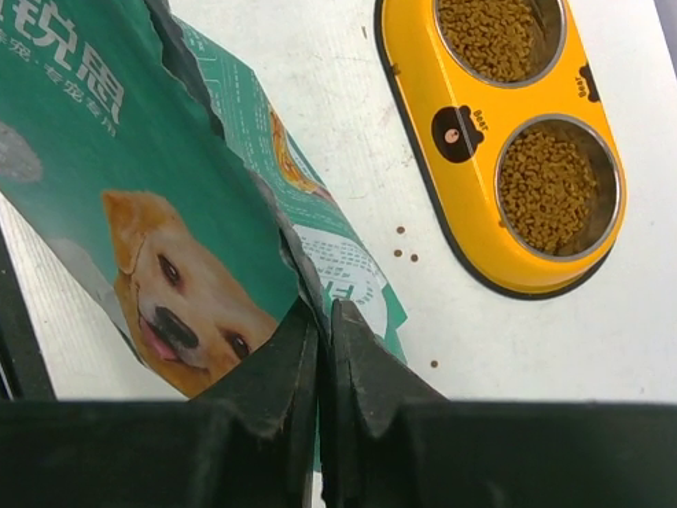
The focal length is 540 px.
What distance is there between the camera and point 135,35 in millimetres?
126

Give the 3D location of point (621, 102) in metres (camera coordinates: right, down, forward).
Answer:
(0.308, -0.165, 0.581)

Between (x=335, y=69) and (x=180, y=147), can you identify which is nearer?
(x=180, y=147)

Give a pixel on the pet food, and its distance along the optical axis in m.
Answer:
[490, 19], 0.504 m

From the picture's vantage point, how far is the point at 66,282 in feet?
1.414

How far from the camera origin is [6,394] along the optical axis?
0.420 m

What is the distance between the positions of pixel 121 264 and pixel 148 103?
0.331 feet

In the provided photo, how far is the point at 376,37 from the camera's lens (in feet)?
1.672

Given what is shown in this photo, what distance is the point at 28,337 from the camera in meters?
0.425

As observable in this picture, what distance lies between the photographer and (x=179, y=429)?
1.29 inches

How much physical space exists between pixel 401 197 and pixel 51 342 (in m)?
0.323

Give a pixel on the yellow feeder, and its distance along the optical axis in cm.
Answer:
[478, 95], 48.5 cm

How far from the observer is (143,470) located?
0.031m

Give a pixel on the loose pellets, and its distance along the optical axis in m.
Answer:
(398, 251), 0.506 m

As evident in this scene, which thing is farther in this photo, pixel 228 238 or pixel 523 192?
pixel 523 192

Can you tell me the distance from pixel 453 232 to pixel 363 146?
0.118 meters

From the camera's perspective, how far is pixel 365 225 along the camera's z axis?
49.9 centimetres

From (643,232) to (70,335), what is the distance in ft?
1.876

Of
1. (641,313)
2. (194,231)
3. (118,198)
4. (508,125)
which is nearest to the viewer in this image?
(194,231)

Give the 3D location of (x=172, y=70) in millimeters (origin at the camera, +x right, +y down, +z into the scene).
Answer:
(-39, -43, 125)
